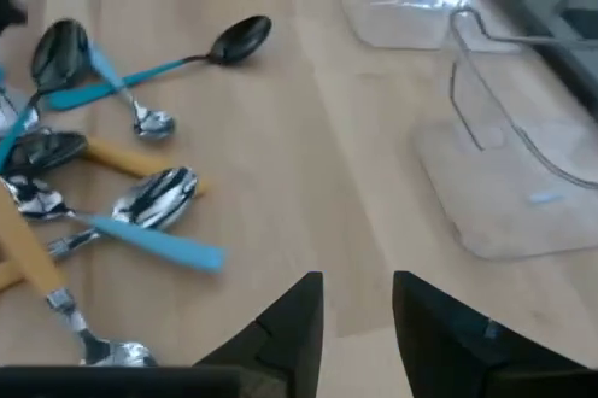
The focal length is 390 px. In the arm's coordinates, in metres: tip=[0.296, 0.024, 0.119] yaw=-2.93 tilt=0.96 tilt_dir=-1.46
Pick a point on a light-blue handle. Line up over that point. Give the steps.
Light-blue handle: pixel (203, 257)
Where the gripper would land: (302, 383)
Error right in the picture ≈ -0.064 m
Error up in the picture ≈ 0.065 m
Picture right, in the arm's axes = (cos(yaw), sin(yaw)) = (cos(-2.93), sin(-2.93)) = (-0.978, -0.210)
Picture up, in the arm's axes = (-sin(yaw), cos(yaw)) = (0.210, -0.978)
Move = error right × picture right + error up × picture up = -0.064 × (-0.978, -0.210) + 0.065 × (0.210, -0.978) = (0.076, -0.050) m
Target = tip + move = (0.296, 0.024) + (0.076, -0.050) = (0.372, -0.026) m
Length of the move = √(0.076² + (-0.050)²) = 0.091 m
Lined up already (within 0.02 m)? 0.091 ≥ 0.02, so no
